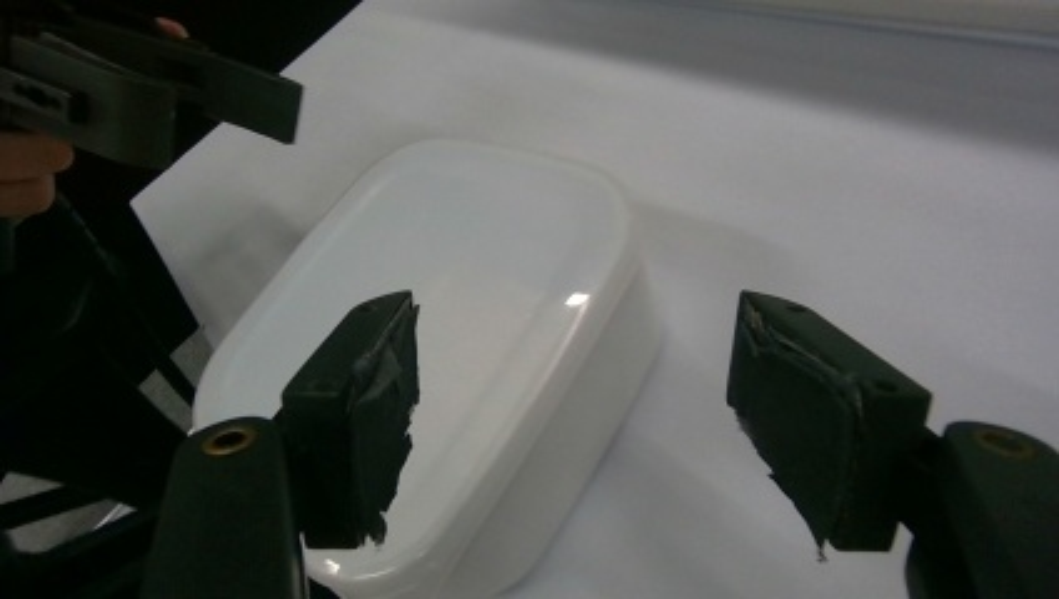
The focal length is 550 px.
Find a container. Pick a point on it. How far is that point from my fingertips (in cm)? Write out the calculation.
Where the fingertips would meet: at (571, 330), depth ~ 11.2 cm
Container: at (478, 328), depth ~ 14.1 cm
Forward = object depth - fingertip depth = 14.1 - 11.2 = 2.9 cm
Right of the fingertips ~ -2.2 cm
Down from the fingertips ~ 0.1 cm
Straight-line distance = sqrt(forward**2 + right**2 + down**2) = sqrt(2.9**2 + (-2.2)**2 + 0.1**2) = 3.6 cm
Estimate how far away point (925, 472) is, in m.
0.059
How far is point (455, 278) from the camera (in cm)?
15.3
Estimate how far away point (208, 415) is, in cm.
16.3
